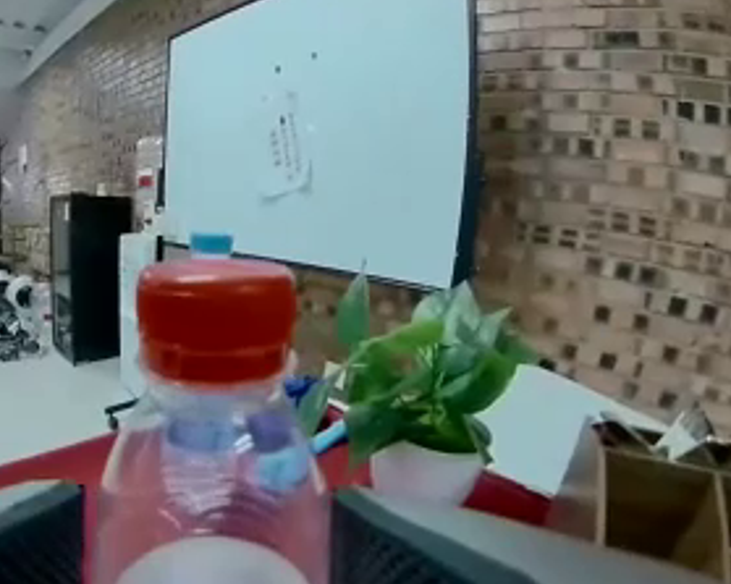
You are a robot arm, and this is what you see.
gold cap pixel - Not in view
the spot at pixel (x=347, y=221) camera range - 3.7 feet
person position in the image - Not in frame
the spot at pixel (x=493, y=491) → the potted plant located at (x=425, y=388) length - 0.6 feet
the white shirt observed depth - Not in view
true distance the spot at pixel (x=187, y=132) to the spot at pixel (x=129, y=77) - 4.1 feet
